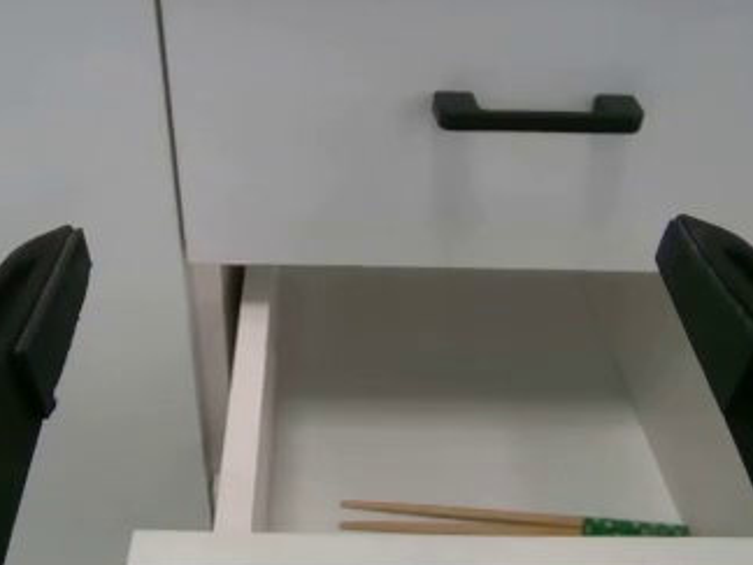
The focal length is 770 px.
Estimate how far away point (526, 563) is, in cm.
31.6
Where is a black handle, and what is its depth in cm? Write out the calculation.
Pixel: (617, 112)
Opposite edges: (433, 110), (642, 116)
Span in the image = √((642 - 433)² + (116 - 110)²) = 209 px
Real span ≈ 10.2 cm
Depth = focal length · real span / span in the image = 770 · 10.2 / 209 = 37.6 cm
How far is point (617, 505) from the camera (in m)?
0.529
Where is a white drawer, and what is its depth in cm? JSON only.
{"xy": [482, 389], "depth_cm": 60.0}
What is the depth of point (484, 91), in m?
0.379
